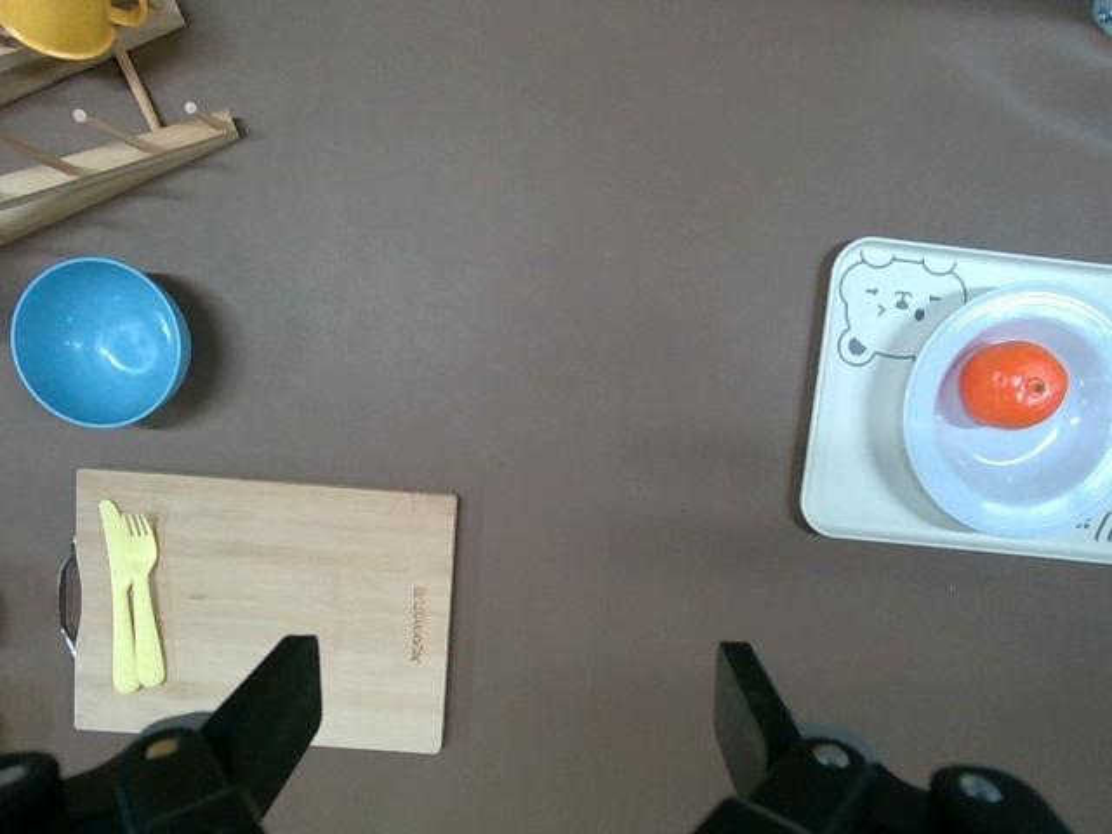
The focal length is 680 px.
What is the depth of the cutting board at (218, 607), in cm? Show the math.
Physical span ≈ 32.8 cm
Opposite edges: (80, 598), (449, 624)
Apparent span = √((449 − 80)² + (624 − 598)²) = 370 px
Depth = focal length × physical span ÷ apparent span = 680 × 32.8 ÷ 370 = 60.3 cm
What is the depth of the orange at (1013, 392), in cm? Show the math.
Physical span ≈ 7.3 cm
Opposite edges: (1013, 341), (1013, 428)
Apparent span = 428 − 341 = 87 px
Depth = focal length × physical span ÷ apparent span = 680 × 7.3 ÷ 87 = 57.1 cm
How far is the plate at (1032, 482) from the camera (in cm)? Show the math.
Physical span ≈ 22.3 cm
Opposite edges: (1007, 287), (1007, 536)
Apparent span = 536 − 287 = 249 px
Depth = focal length × physical span ÷ apparent span = 680 × 22.3 ÷ 249 = 60.9 cm
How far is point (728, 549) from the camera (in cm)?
61.3
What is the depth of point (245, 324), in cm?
58.6
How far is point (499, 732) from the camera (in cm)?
62.3
